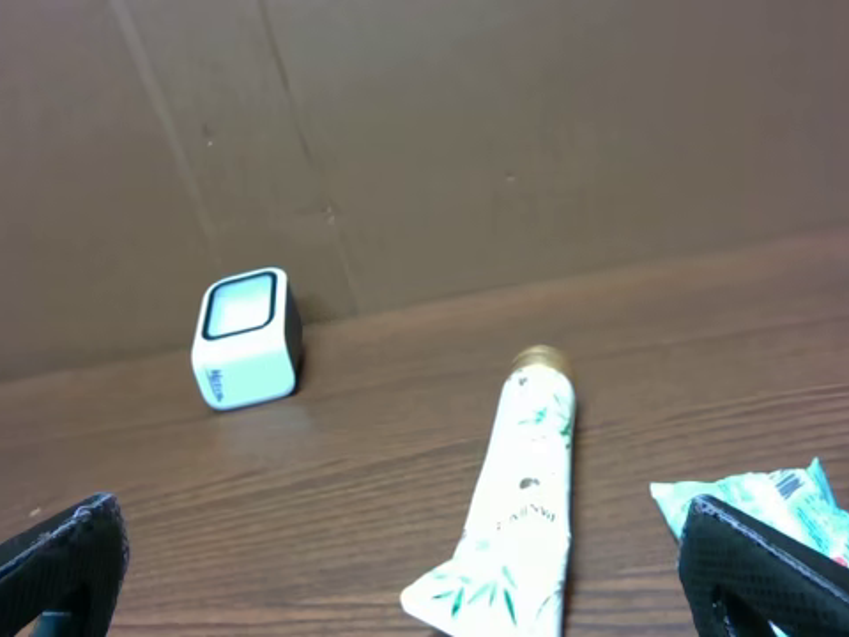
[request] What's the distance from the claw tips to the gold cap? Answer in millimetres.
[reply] Roughly 320 millimeters.
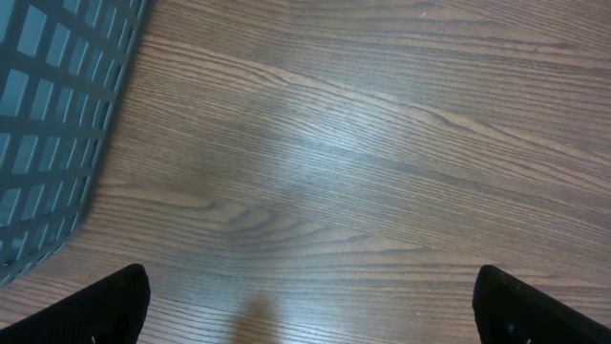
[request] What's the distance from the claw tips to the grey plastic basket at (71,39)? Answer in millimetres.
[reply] Roughly 223 millimeters.
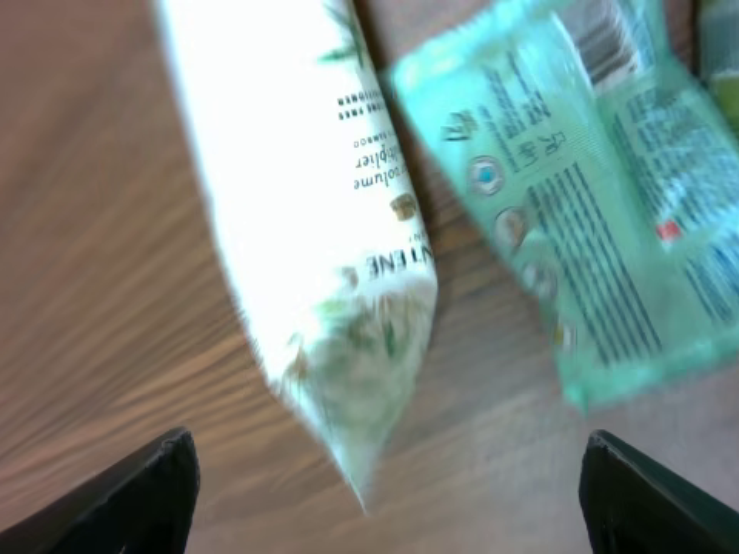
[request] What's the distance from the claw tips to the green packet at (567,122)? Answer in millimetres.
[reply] Roughly 104 millimeters.
